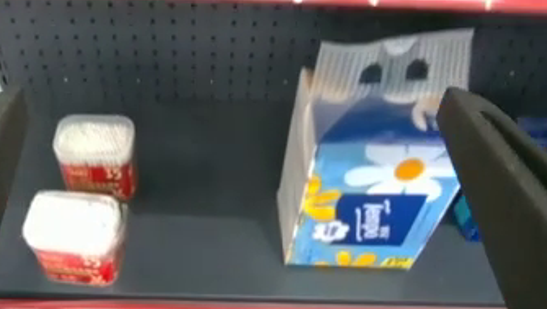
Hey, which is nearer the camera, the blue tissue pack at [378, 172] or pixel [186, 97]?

blue tissue pack at [378, 172]

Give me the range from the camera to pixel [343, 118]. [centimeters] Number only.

45

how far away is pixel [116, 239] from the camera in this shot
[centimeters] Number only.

50

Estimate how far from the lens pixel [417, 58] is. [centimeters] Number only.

45

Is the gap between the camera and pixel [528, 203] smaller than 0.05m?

nope

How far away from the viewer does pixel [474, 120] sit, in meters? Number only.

0.12

